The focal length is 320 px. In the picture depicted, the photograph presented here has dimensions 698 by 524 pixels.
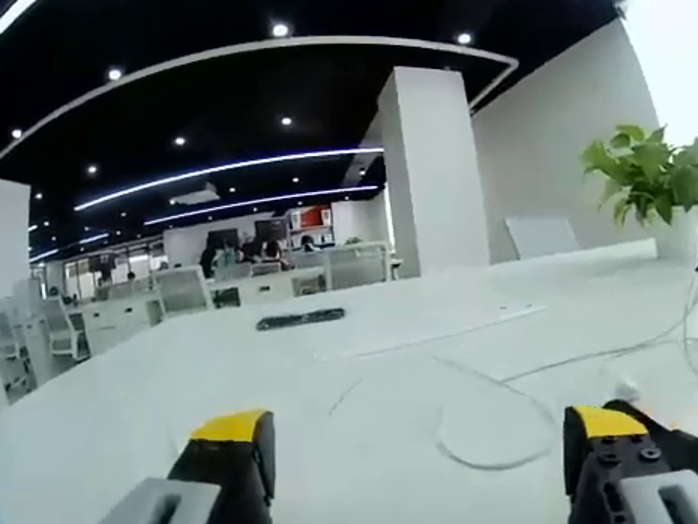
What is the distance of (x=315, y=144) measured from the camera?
4.592m

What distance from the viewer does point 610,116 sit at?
1648 mm

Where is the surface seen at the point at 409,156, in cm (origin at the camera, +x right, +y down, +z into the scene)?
(51.2, -94.3, 269.2)

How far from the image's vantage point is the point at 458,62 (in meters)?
2.691

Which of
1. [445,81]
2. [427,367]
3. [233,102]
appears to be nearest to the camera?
[427,367]

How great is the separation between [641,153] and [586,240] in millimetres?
2217

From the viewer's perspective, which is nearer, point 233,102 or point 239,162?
point 233,102

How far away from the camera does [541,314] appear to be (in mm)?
321

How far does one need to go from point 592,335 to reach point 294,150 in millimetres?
4937

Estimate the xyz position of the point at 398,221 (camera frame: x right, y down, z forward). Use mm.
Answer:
(481, -398, 3070)

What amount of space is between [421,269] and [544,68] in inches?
92.79

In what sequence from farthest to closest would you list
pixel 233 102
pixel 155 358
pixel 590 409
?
pixel 233 102 > pixel 155 358 > pixel 590 409

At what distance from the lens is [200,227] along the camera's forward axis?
5324 mm

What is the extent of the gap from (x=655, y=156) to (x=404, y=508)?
75.4cm

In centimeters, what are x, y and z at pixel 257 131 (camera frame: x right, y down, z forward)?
(-133.3, -177.9, 401.8)

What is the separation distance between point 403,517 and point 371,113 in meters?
4.272

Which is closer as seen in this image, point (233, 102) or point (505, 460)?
point (505, 460)

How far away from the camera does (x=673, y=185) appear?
0.391 metres

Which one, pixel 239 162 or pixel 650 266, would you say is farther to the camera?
pixel 239 162

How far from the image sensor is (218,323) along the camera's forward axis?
0.625 meters

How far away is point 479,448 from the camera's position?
129mm

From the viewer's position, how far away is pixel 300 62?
2774mm

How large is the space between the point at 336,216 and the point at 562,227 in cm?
432.7
